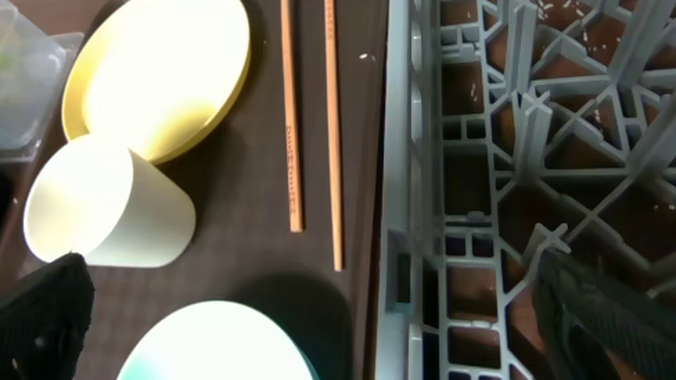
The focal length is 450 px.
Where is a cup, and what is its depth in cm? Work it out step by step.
Position in the image: (108, 211)
Edges: (106, 265), (114, 143)
Size in pixels = sqrt((114 - 106)^2 + (265 - 143)^2) = 122 px
Actual size: about 6.9 cm
Distance = focal length * actual size / size in pixels = 450 * 6.9 / 122 = 25.5 cm
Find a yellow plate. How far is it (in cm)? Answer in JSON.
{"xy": [158, 75], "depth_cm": 39.4}
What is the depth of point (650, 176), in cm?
21.6
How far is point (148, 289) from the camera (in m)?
0.307
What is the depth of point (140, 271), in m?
0.315
